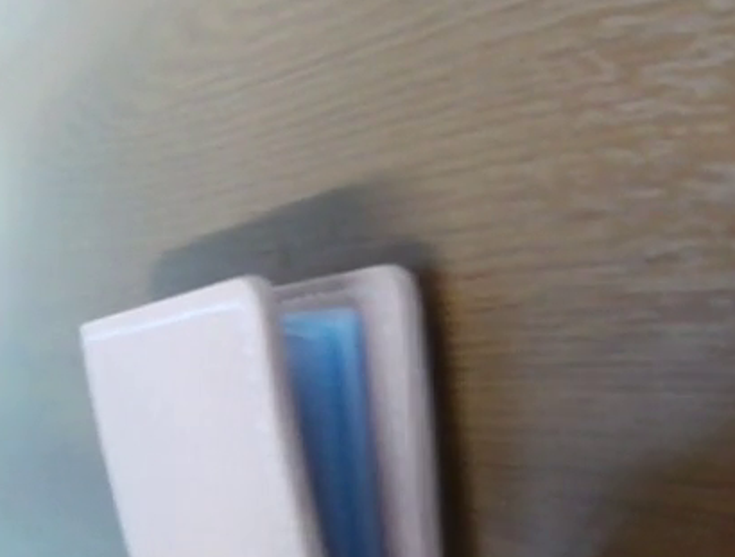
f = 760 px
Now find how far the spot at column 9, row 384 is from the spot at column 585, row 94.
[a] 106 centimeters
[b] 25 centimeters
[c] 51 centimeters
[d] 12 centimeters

b

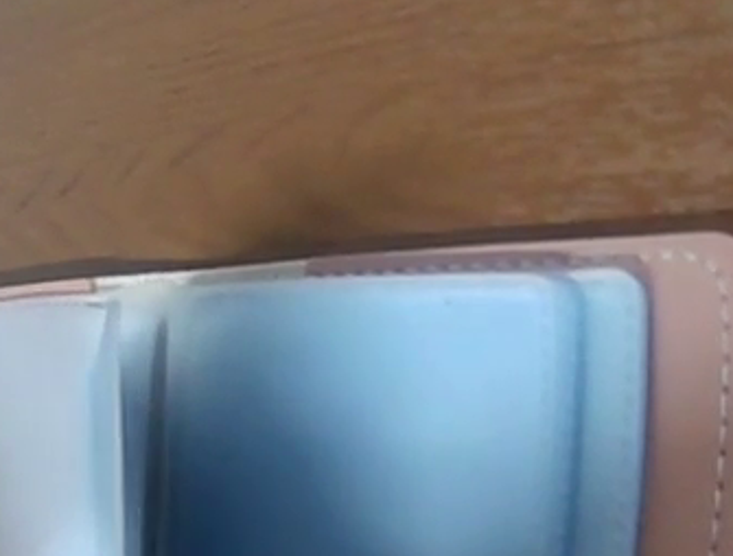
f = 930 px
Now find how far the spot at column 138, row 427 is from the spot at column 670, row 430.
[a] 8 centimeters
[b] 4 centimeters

a

